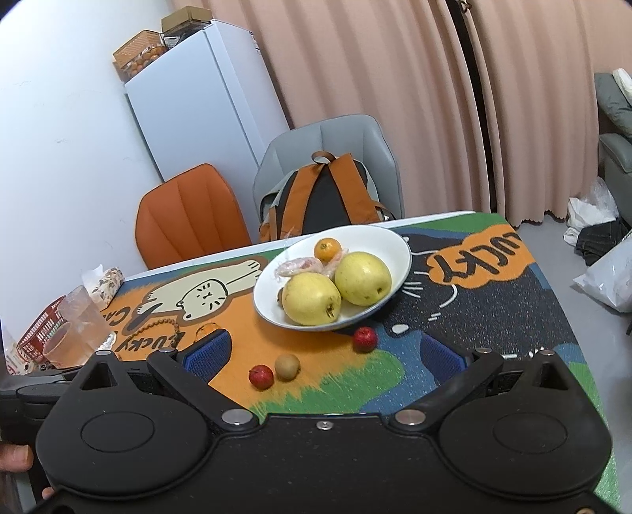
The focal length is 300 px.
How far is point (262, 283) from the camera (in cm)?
39.4
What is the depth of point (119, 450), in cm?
3.7
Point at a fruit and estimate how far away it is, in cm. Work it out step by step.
Pixel: (363, 279)
Endpoints: (339, 264), (387, 294)
Size in the image = sqrt((387 - 339)^2 + (294 - 264)^2) = 57 px
Actual size ≈ 6.0 cm
Depth = focal length * actual size / size in the image = 300 * 6.0 / 57 = 31.6 cm
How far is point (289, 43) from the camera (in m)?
1.18
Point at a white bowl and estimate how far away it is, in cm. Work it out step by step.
Pixel: (380, 241)
Endpoints: (255, 308), (409, 250)
Size in the image = sqrt((409 - 255)^2 + (308 - 250)^2) = 165 px
Actual size ≈ 19.9 cm
Depth = focal length * actual size / size in the image = 300 * 19.9 / 165 = 36.2 cm
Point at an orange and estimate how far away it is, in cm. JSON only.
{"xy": [328, 247], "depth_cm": 41.6}
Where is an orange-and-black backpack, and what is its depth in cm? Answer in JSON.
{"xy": [332, 193], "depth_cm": 75.8}
